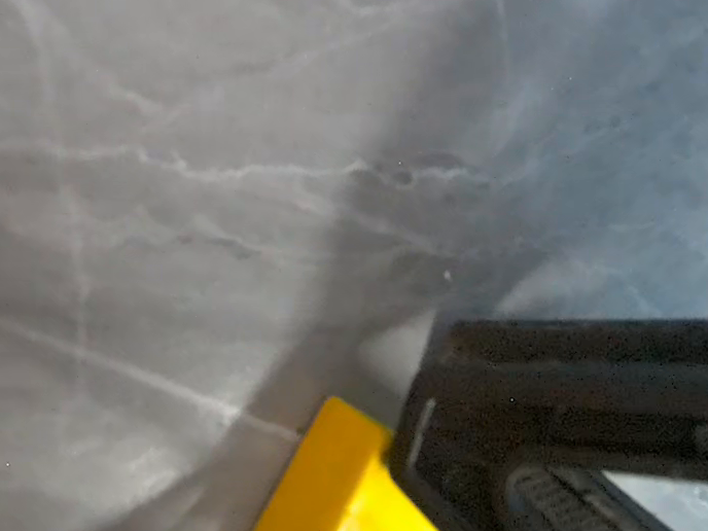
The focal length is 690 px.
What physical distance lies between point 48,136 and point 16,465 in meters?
0.037

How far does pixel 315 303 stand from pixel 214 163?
0.024 meters

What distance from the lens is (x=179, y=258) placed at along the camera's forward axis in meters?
0.084

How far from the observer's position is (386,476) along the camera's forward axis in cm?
9.3

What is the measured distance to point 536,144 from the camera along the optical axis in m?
0.115

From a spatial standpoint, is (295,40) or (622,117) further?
(622,117)

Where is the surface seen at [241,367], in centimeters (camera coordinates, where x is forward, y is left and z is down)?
(9.3, 1.6, 1.3)

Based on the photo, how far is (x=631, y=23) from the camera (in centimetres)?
12.1

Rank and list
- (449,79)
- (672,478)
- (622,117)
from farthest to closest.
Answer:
(622,117) → (449,79) → (672,478)

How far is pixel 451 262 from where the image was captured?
0.110 metres

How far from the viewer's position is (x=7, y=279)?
0.073 metres

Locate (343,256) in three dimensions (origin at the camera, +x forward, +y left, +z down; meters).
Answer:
(0.098, 0.002, -0.001)

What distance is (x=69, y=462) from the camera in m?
0.081

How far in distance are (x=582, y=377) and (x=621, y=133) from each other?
6.0 centimetres

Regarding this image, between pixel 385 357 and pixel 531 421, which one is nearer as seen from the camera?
pixel 531 421

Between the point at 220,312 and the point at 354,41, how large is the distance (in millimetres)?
38

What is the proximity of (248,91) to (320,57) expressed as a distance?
11mm

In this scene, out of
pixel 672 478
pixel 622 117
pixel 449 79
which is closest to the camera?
pixel 672 478

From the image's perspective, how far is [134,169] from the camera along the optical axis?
3.11 inches

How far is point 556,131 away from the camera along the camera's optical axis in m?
0.117

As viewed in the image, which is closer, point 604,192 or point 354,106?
point 354,106

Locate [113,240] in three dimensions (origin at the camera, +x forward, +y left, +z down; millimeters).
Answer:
(79, 29, -3)
